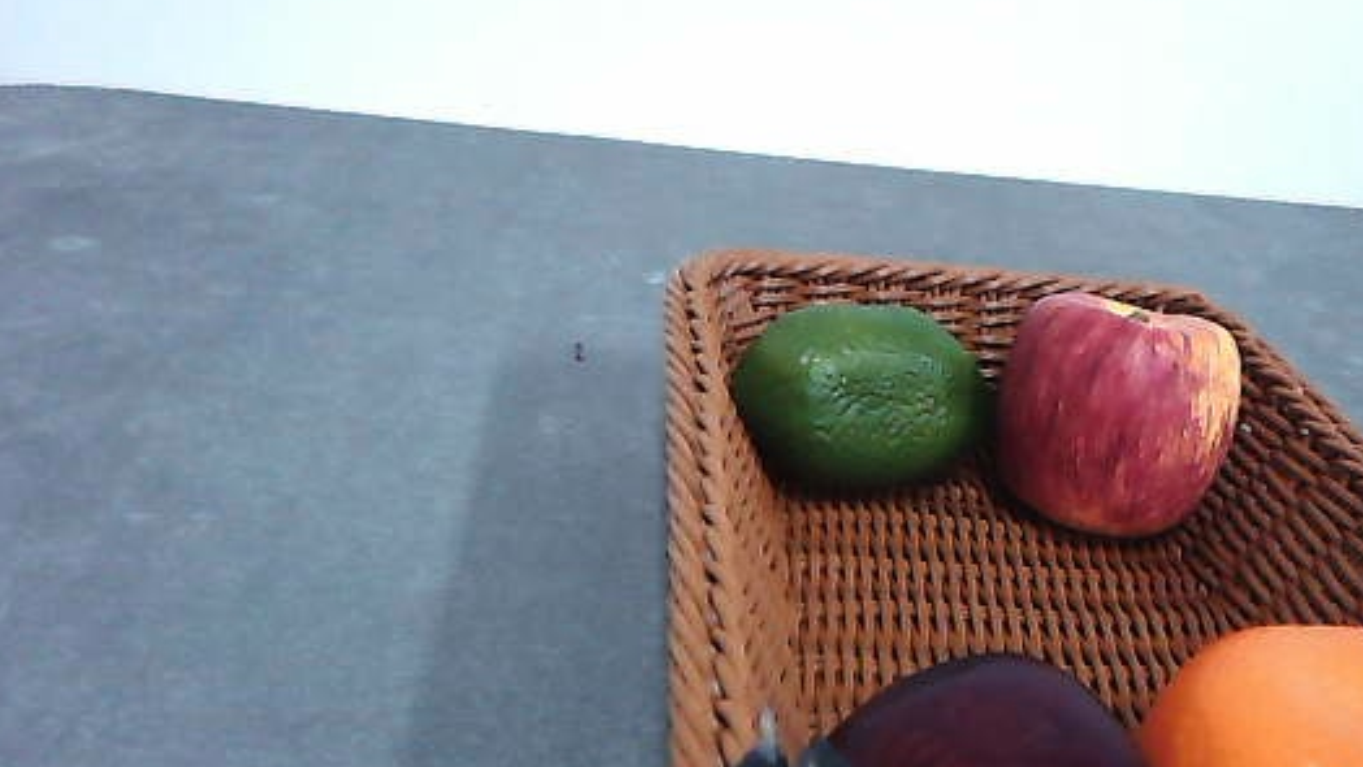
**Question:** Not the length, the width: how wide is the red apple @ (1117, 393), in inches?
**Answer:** about 2.7 inches

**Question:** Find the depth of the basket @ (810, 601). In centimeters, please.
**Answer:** about 33.0 centimeters

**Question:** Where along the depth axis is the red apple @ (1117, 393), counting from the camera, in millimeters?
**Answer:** about 335 millimeters

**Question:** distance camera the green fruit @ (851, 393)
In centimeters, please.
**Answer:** about 34.7 centimeters

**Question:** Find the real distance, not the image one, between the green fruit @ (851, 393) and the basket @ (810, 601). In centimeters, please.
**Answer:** about 6.4 centimeters

